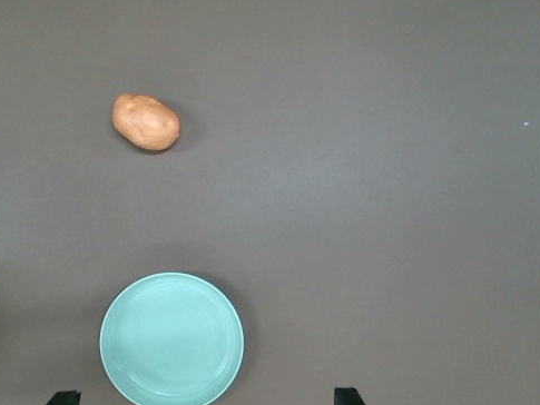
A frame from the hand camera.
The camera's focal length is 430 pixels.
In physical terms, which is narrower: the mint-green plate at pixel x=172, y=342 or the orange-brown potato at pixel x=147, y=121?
the orange-brown potato
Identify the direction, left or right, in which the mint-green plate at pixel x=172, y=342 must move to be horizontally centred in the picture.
right
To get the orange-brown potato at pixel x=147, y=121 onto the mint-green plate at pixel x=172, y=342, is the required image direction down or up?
down
